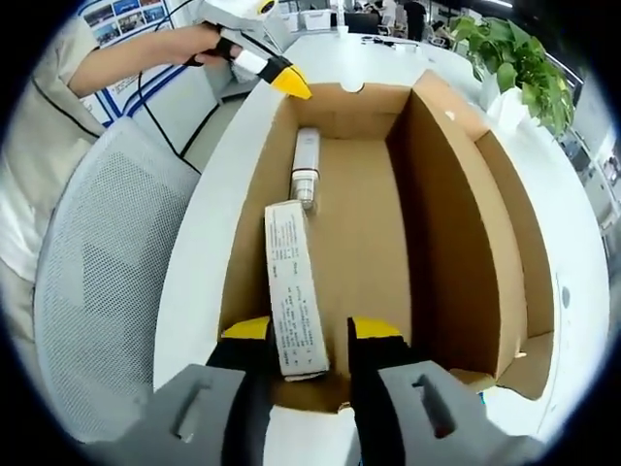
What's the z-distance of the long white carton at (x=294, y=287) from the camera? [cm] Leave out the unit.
11.7
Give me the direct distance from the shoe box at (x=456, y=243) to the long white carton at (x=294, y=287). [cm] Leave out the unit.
12.2
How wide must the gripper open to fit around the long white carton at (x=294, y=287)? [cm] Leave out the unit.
2.7
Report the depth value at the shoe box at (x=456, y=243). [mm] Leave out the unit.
125
